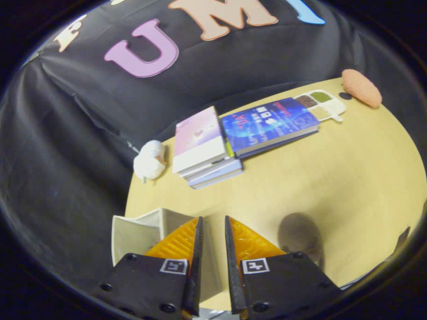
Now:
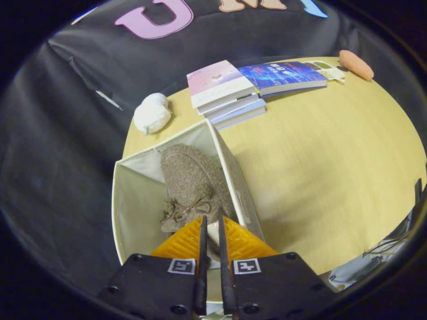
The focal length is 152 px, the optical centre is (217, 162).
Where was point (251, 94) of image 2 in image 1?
[224, 158]
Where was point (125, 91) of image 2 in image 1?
[130, 131]
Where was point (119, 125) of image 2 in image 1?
[128, 162]
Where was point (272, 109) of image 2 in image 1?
[249, 168]
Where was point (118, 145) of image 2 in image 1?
[126, 183]
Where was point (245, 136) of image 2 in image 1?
[220, 197]
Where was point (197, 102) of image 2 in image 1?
[177, 167]
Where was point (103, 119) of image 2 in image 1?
[113, 156]
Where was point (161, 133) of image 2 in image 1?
[158, 181]
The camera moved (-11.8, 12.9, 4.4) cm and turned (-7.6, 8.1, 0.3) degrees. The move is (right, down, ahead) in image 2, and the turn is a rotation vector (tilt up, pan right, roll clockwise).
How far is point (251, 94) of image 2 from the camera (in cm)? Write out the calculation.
Same point in image 1: (224, 158)
Lens distortion: too large to triangulate
Estimated depth ≈ 33.0 cm
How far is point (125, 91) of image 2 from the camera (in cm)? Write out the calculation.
Same point in image 1: (130, 131)
Lens distortion: too large to triangulate
Estimated depth ≈ 61.1 cm
